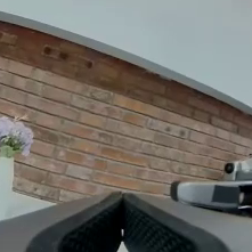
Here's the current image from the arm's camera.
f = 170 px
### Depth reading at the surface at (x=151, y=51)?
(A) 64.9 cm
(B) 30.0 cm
(A)

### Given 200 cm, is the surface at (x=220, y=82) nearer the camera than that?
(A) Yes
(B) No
(A)

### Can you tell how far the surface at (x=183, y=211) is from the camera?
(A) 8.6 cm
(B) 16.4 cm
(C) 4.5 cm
(A)

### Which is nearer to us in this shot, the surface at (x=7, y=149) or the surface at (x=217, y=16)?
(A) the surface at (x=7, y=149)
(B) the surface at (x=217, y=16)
(A)

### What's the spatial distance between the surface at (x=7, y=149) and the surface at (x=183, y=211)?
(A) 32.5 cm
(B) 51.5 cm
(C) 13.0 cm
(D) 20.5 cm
(B)

